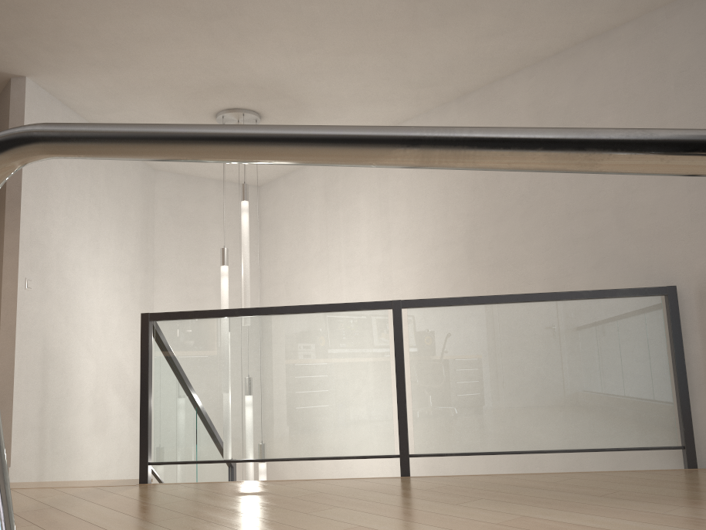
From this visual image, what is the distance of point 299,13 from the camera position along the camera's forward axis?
4043mm

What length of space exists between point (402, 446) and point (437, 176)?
2.42m

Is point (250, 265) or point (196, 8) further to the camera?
point (250, 265)

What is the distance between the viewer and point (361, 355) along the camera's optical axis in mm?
4024

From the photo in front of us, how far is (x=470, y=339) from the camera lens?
3.97 metres

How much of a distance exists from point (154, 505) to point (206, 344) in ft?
3.51

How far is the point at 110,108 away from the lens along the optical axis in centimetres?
535

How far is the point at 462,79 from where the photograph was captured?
199 inches

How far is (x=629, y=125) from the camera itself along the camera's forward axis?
4243mm

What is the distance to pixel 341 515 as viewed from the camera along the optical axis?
289cm

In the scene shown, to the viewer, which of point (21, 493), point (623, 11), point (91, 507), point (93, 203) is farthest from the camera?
point (93, 203)

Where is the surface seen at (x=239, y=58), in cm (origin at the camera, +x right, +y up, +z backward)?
(-76, 139, -459)

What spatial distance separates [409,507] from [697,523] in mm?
1137

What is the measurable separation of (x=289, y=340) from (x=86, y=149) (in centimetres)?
388

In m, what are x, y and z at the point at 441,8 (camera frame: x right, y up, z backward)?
(0.53, 1.52, -4.05)

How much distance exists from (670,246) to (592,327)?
68 cm

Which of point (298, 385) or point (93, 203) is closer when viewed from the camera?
point (298, 385)

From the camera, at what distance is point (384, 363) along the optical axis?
4002mm

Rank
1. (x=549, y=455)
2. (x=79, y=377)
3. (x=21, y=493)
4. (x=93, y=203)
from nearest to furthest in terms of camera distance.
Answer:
(x=21, y=493) < (x=549, y=455) < (x=79, y=377) < (x=93, y=203)

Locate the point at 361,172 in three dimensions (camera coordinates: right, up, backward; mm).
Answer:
(82, 849, -6290)

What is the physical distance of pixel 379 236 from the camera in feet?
19.8

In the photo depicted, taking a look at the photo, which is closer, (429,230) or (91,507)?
(91,507)

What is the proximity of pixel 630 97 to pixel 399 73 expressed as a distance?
1580 mm
